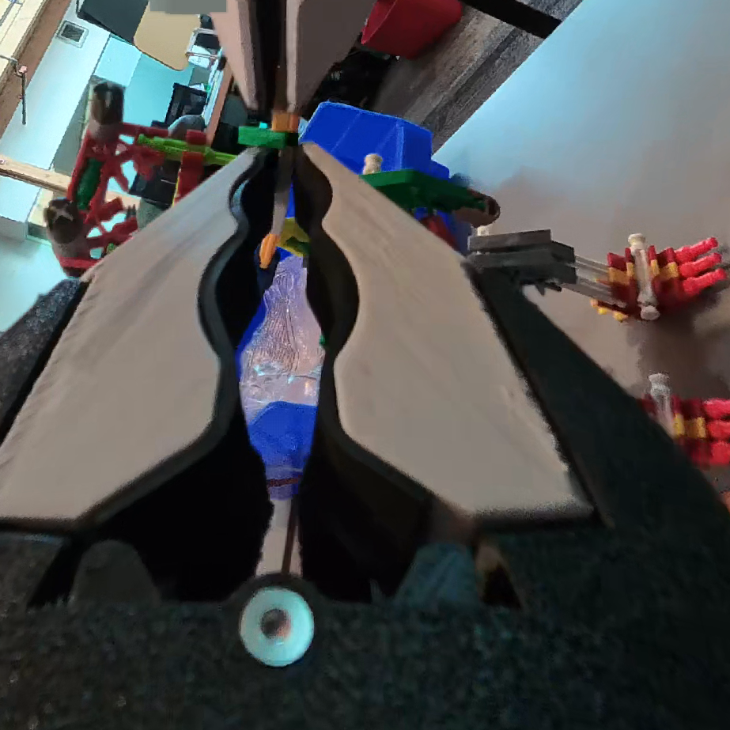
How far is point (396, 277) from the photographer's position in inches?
3.74

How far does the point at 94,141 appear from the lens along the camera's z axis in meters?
0.155

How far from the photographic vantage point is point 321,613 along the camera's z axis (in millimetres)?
58

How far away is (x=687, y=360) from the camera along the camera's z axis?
0.788ft

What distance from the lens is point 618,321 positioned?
27.2 centimetres

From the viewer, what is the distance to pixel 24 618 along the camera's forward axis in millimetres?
55

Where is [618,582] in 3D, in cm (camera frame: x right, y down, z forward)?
(2.2, 1.8, 6.7)

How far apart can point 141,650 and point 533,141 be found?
0.351 meters

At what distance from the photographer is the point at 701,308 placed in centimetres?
23.8

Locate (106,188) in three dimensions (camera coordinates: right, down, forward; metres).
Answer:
(-0.072, -0.049, 0.165)

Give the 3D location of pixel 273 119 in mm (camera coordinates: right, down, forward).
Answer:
(-21, -58, 139)

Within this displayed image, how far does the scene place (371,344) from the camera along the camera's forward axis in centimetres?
8.5

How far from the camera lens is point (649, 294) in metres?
0.236
